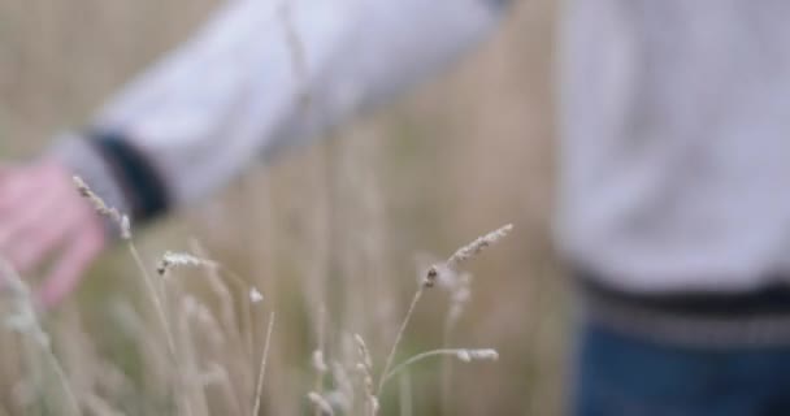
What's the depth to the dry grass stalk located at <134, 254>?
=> 92 centimetres
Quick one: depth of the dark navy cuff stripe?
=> 131 centimetres
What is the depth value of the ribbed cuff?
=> 130 centimetres
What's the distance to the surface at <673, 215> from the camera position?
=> 152 centimetres
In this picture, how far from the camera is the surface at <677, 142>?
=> 148 centimetres
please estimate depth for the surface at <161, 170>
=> 133 centimetres
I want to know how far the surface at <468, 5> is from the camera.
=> 148 centimetres
